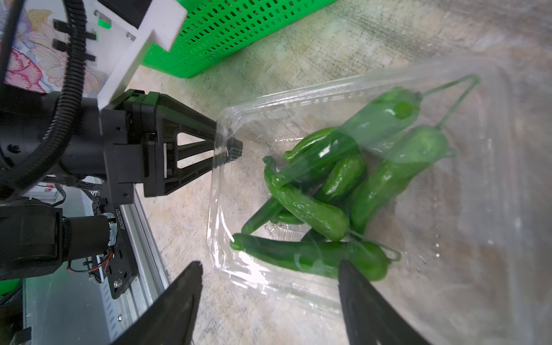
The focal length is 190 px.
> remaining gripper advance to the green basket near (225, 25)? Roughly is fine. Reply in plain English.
Along where the gripper points, the separation between its tips and the green basket near (225, 25) is 7 inches.
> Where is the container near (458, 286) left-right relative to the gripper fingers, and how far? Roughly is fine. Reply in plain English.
The arm's lateral step to align the jaws with the container near (458, 286) is 5 inches to the right.
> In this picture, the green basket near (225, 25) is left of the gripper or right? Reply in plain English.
From the hand's current position, the green basket near (225, 25) is to the left.
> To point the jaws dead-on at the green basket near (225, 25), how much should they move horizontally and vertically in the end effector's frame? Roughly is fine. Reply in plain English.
The alignment correction needed for the green basket near (225, 25) in the gripper frame is 2 inches to the left and 5 inches up.
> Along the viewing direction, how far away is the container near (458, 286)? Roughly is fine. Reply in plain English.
The container near (458, 286) appears at a camera distance of 5 inches.
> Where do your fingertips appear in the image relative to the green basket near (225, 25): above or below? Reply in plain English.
The fingertips appear below the green basket near (225, 25) in the image.
